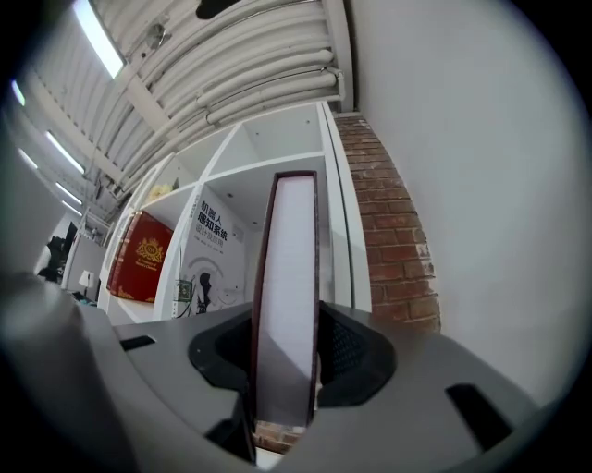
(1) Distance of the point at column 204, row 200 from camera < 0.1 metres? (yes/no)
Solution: No.
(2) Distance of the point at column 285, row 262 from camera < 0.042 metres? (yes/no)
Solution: No.
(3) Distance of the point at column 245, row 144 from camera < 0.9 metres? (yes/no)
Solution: Yes.
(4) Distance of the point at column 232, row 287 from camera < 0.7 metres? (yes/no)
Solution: Yes.
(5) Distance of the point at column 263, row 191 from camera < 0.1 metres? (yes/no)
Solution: No.
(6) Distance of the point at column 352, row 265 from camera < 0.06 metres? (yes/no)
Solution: No.
